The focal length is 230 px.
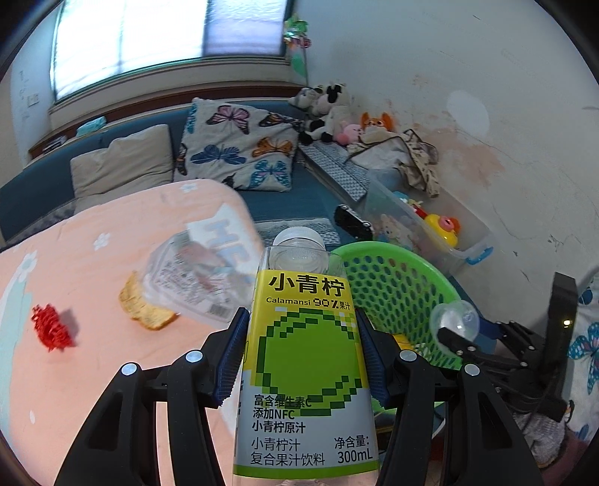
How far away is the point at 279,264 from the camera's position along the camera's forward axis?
13.0 centimetres

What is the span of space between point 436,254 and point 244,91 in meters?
1.383

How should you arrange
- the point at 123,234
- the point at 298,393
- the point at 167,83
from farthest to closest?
the point at 167,83 → the point at 123,234 → the point at 298,393

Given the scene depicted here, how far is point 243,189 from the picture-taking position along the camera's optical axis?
98.8cm

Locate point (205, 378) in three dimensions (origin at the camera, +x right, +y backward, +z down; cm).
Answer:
(-3.3, -6.9, 4.4)

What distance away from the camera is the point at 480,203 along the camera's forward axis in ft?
2.032

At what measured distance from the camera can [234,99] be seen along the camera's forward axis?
1.120 m

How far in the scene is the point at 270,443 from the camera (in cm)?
5.8

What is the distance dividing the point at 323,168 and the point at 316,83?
29.41 inches

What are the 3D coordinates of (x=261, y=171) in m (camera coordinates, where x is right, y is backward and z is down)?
(-0.169, -0.994, -0.376)

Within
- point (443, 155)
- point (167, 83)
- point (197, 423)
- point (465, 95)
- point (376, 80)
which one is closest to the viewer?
point (197, 423)

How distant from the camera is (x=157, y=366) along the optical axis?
20.3 cm

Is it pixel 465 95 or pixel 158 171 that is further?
pixel 158 171

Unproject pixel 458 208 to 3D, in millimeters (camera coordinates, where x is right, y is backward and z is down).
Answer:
(602, -704, -174)

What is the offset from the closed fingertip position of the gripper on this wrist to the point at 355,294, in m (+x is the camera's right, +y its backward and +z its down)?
(0.109, -0.304, 0.043)

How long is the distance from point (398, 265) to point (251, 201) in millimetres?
734

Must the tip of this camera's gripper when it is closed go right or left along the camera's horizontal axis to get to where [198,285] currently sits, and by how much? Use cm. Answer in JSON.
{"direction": "left", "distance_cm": 11.0}

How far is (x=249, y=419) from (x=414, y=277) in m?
0.378

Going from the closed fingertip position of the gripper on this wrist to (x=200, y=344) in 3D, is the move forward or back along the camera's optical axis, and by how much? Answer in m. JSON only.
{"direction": "forward", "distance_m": 0.104}

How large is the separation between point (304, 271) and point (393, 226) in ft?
2.169

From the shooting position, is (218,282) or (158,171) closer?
(218,282)

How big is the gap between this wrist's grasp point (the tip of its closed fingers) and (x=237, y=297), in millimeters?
150

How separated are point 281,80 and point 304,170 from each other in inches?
41.08

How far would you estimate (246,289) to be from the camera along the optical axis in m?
0.284

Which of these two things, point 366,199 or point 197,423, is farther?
point 366,199

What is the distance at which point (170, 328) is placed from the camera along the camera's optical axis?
0.782 ft

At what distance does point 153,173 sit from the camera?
88.0 centimetres
